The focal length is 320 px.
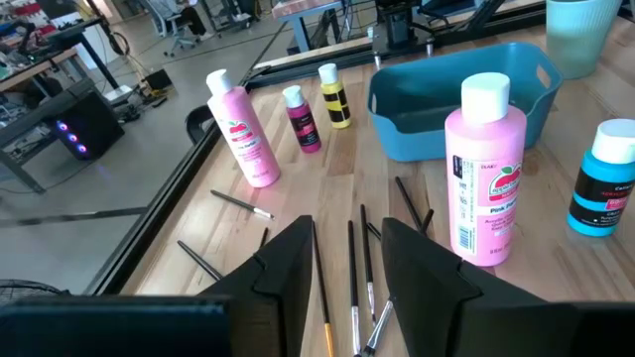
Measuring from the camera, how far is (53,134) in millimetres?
2906

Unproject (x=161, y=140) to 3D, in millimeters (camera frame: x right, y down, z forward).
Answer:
(-1463, -378, 2953)

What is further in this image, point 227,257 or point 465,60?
point 465,60

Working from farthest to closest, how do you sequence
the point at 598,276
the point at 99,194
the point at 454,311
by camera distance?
the point at 99,194 → the point at 598,276 → the point at 454,311

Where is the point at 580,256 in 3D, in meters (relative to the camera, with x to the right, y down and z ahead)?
(0.215, 0.062, 0.261)

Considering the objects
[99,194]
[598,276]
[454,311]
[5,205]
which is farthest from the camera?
[5,205]

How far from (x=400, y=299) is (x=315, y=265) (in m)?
0.249

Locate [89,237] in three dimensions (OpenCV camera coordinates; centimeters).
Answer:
(-147.3, 36.1, 203.8)

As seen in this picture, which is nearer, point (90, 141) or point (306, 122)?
point (306, 122)

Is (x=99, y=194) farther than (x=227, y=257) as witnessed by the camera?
Yes

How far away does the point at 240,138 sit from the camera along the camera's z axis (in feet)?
1.340

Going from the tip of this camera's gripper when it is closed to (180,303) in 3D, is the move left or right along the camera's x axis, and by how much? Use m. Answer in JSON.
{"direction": "left", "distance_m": 0.025}

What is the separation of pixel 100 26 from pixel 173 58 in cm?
124.8

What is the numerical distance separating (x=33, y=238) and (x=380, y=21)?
2701 mm

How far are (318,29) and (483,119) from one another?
6.701 ft

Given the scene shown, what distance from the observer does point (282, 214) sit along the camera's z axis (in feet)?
1.330

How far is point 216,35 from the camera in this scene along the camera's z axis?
5.517 meters

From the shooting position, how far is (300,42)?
5.440ft

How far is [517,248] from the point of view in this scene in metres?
0.282

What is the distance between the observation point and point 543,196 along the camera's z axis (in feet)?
1.035

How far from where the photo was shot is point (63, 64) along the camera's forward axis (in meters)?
3.203

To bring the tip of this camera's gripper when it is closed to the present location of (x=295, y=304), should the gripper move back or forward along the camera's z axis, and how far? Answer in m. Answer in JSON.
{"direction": "back", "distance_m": 0.038}

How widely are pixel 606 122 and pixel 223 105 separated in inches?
14.16

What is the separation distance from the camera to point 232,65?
3985 millimetres

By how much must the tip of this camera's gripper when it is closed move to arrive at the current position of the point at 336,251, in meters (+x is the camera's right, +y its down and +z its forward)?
(0.008, 0.054, 0.227)

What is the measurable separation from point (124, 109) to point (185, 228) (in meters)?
3.824

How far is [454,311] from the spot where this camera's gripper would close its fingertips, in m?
0.052
